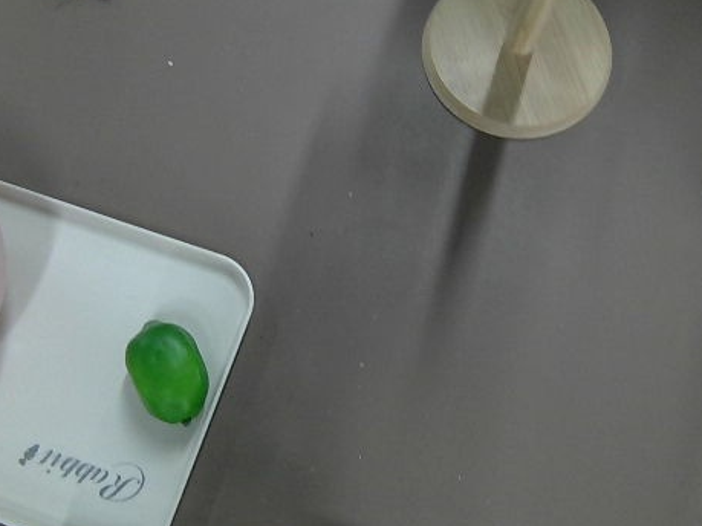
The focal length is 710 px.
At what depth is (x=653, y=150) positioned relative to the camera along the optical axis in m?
0.561

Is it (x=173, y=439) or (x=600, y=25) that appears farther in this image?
(x=600, y=25)

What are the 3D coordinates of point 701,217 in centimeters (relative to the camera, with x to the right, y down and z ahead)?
(26.6, -3.4, 54.5)

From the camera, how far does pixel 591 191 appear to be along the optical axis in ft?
1.803

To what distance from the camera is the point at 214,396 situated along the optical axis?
19.22 inches

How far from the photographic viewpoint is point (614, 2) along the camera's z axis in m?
0.601

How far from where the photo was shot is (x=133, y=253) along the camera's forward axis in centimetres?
52.5

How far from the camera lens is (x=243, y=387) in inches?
19.62

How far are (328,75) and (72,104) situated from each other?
0.669 feet

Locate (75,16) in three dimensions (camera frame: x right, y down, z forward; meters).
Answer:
(-0.226, -0.203, 0.586)

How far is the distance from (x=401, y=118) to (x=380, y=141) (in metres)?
0.026

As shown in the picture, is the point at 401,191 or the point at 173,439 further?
the point at 401,191

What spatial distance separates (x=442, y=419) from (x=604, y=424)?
0.114 metres

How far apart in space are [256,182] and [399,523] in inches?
10.68

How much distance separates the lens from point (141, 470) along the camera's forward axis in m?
0.478

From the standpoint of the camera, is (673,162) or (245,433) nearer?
(245,433)

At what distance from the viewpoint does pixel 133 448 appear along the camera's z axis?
482mm

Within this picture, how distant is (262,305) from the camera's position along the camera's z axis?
0.517 m

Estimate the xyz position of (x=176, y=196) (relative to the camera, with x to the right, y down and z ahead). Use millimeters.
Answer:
(-133, -51, 541)

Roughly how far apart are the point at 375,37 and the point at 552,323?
0.884ft

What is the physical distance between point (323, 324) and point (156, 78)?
9.54 inches
